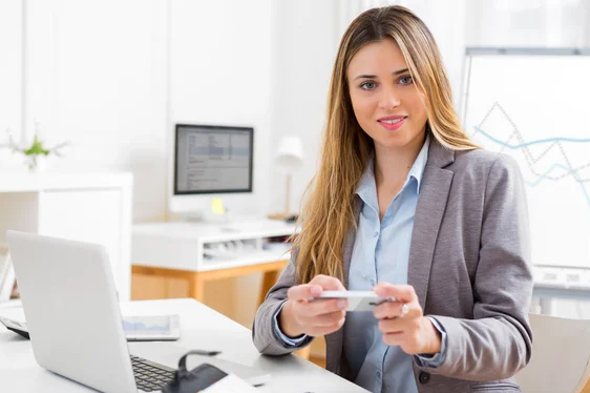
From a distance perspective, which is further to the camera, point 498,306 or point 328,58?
point 328,58

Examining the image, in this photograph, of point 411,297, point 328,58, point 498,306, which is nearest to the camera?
point 411,297

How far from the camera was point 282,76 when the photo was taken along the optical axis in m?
4.59

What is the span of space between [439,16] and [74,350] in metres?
3.20

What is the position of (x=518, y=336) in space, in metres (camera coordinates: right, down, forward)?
(0.38, 0.24, 1.28)

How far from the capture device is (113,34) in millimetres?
3663

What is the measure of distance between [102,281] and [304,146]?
3.46 meters

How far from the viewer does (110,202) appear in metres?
3.09

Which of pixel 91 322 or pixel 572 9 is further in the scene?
pixel 572 9

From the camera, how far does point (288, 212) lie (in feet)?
14.0

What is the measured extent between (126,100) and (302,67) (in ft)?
3.92

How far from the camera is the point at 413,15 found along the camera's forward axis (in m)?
1.51

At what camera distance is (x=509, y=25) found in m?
3.80

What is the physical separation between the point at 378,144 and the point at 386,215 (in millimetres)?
170

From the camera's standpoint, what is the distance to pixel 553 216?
268 cm

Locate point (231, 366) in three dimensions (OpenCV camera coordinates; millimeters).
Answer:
(-116, 309, 1368)

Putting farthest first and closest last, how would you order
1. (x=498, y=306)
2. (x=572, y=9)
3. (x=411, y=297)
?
(x=572, y=9), (x=498, y=306), (x=411, y=297)

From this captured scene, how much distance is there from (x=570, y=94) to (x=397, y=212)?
145 centimetres

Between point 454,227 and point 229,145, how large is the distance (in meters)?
2.60

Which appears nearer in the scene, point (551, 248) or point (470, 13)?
point (551, 248)

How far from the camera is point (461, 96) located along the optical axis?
288 cm

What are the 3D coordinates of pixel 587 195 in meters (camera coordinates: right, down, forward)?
(1.03, 0.00, 2.64)

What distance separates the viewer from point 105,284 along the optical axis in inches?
42.8
